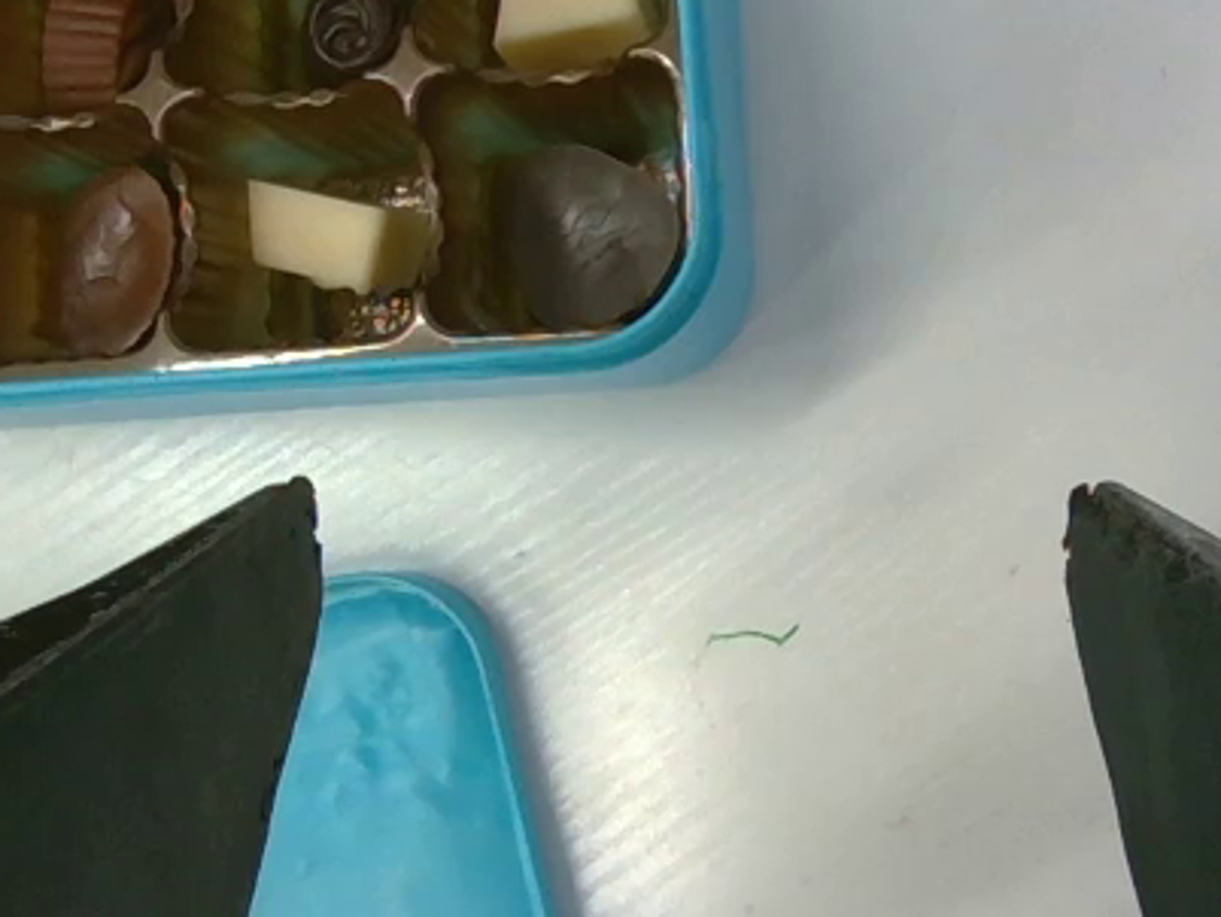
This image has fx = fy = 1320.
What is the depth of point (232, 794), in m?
0.119
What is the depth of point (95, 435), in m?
0.264
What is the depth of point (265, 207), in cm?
23.1
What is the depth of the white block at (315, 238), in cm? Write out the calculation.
Actual size ≈ 3.1 cm
Endpoints: (251, 227), (428, 259)
Apparent size = √((428 − 251)² + (259 − 227)²) = 180 px
Depth = focal length × actual size / apparent size = 1320 × 3.1 / 180 = 22.7 cm
